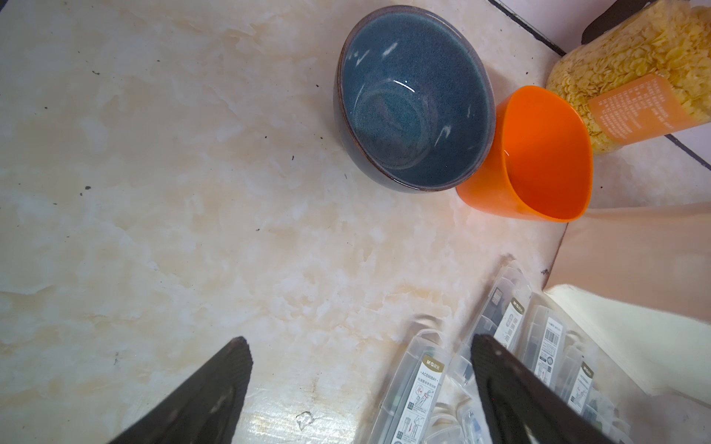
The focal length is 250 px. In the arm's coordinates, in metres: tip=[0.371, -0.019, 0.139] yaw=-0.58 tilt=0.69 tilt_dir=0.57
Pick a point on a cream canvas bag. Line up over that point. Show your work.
Cream canvas bag: pixel (615, 330)
Where the gripper would land: (311, 300)
Error right in the image ≈ 0.355 m
Error up in the image ≈ -0.051 m
Image right, in the arm's axes = (cos(yaw), sin(yaw)) = (cos(-0.58), sin(-0.58)) = (0.836, -0.548)
Image up, in the arm's axes = (-sin(yaw), cos(yaw)) = (0.548, 0.836)
Move = error right × image right + error up × image up = 0.355 × (0.836, -0.548) + (-0.051) × (0.548, 0.836) = (0.269, -0.237) m
Goal = tip + move = (0.371, -0.019) + (0.269, -0.237) = (0.640, -0.256) m
Distance to move = √(0.269² + (-0.237)²) = 0.359 m
Lined up before moving (within 0.02 m)? 0.359 ≥ 0.02, so no
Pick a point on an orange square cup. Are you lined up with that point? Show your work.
Orange square cup: pixel (538, 153)
Where the gripper would land: (311, 300)
Error right in the image ≈ 0.239 m
Error up in the image ≈ 0.136 m
Image right, in the arm's axes = (cos(yaw), sin(yaw)) = (cos(-0.58), sin(-0.58)) = (0.836, -0.548)
Image up, in the arm's axes = (-sin(yaw), cos(yaw)) = (0.548, 0.836)
Move = error right × image right + error up × image up = 0.239 × (0.836, -0.548) + 0.136 × (0.548, 0.836) = (0.274, -0.017) m
Goal = tip + move = (0.371, -0.019) + (0.274, -0.017) = (0.645, -0.036) m
Distance to move = √(0.274² + (-0.017)²) = 0.275 m
Lined up (within 0.02 m)? 0.275 ≥ 0.02, so no
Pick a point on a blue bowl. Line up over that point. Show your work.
Blue bowl: pixel (411, 99)
Where the gripper would land: (311, 300)
Error right in the image ≈ 0.093 m
Error up in the image ≈ 0.181 m
Image right, in the arm's axes = (cos(yaw), sin(yaw)) = (cos(-0.58), sin(-0.58)) = (0.836, -0.548)
Image up, in the arm's axes = (-sin(yaw), cos(yaw)) = (0.548, 0.836)
Move = error right × image right + error up × image up = 0.093 × (0.836, -0.548) + 0.181 × (0.548, 0.836) = (0.177, 0.100) m
Goal = tip + move = (0.371, -0.019) + (0.177, 0.100) = (0.548, 0.081) m
Distance to move = √(0.177² + 0.100²) = 0.203 m
Lined up before moving (within 0.02 m)? 0.203 ≥ 0.02, so no
